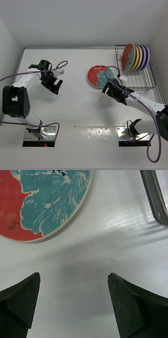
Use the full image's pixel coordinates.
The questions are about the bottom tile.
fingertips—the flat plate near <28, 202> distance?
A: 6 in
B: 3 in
A
